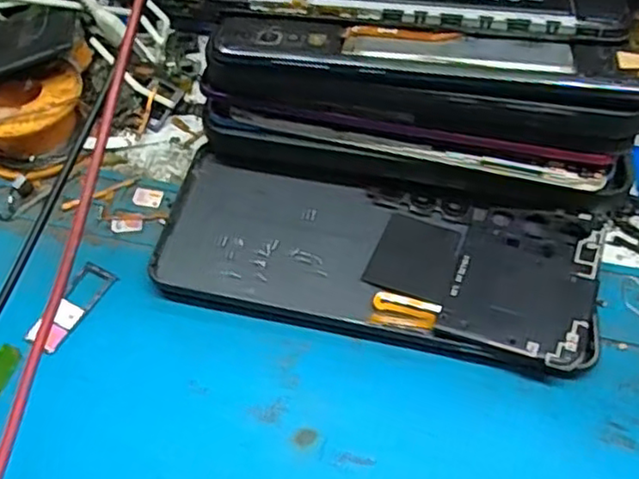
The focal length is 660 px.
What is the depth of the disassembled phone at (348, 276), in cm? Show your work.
Opposite edges: (166, 224), (597, 305)
True size across the view ~ 16.9 cm
Size in the image = sqrt((597 - 166)**2 + (305 - 224)**2) = 439 px
Distance = focal length * true size / size in the image = 660 * 16.9 / 439 = 25.4 cm
